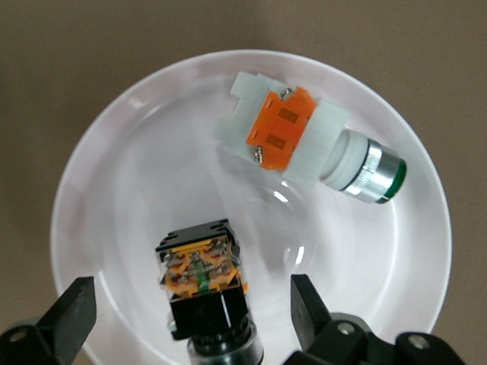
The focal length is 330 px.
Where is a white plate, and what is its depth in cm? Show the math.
Pixel: (148, 174)
Edge pixels: (54, 207), (447, 207)
Span in pixels = 447 - 54 = 393 px
Physical span ~ 18.0 cm
Depth = focal length * physical span / span in pixels = 330 * 18.0 / 393 = 15.1 cm
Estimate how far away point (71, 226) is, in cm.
16.5
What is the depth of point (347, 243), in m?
0.17
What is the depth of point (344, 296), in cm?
16.8
